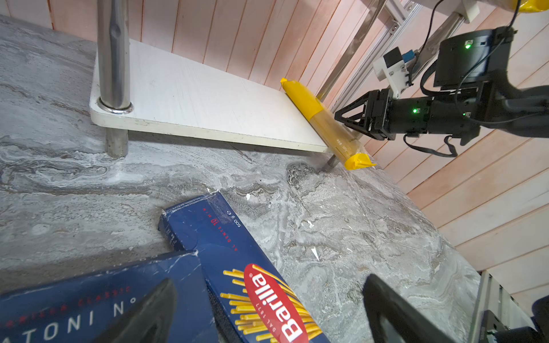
Compute the distance along the gripper's forward axis from the finger tips to the narrow Spaghetti box @ <260, 312>. Report lengths in inches. Return JSON.
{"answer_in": 1.6}
wrist camera: gripper needs up or down to point at the narrow Spaghetti box @ <260, 312>? Return JSON.
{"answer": "down"}
